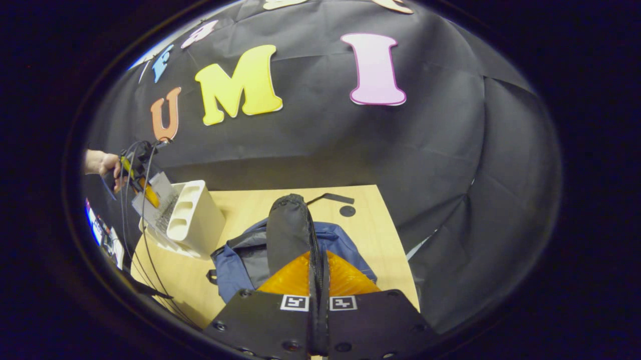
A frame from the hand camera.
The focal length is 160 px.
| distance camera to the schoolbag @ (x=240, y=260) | 0.384m |
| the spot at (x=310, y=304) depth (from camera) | 0.066m |
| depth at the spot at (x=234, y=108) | 0.461m |
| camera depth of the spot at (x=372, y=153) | 0.534m |
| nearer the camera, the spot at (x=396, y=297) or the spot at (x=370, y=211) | the spot at (x=396, y=297) |
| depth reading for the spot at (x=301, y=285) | 0.088m |
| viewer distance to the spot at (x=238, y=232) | 0.524m |
